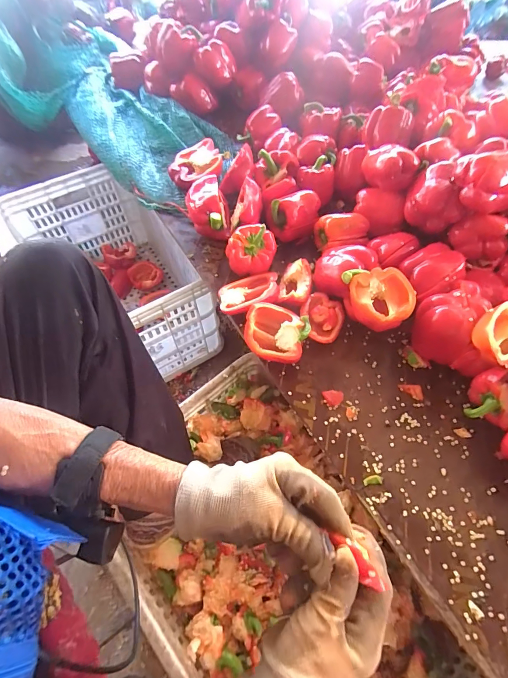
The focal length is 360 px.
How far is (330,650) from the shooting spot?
0.813ft

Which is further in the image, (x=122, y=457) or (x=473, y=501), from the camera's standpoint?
(x=473, y=501)

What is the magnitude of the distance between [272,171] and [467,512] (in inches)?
23.83

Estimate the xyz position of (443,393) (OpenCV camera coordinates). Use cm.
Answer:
(26.8, 7.4, 50.3)

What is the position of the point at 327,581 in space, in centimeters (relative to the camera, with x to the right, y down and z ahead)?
(5.3, 17.3, 26.6)

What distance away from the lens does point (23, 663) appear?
0.22m

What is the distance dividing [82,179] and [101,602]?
929 mm

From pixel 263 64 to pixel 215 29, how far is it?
0.14 metres

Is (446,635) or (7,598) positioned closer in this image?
(7,598)

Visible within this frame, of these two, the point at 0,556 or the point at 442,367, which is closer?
the point at 0,556

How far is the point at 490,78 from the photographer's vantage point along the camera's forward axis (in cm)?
101.2

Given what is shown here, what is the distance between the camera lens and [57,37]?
3.040 ft

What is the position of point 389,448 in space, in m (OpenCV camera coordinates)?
(0.177, 0.139, 0.468)

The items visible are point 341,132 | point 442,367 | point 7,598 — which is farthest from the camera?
point 341,132

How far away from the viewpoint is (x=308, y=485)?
0.28m

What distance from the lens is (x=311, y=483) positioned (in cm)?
28.7

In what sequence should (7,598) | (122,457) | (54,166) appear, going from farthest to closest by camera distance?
1. (54,166)
2. (122,457)
3. (7,598)

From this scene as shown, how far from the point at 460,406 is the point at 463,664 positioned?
350 mm

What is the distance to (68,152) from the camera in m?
1.34

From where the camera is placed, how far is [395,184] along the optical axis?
22.82 inches

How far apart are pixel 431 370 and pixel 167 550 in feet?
1.53

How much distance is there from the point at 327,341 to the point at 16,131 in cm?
139.9

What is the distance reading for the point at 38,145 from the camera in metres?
1.33
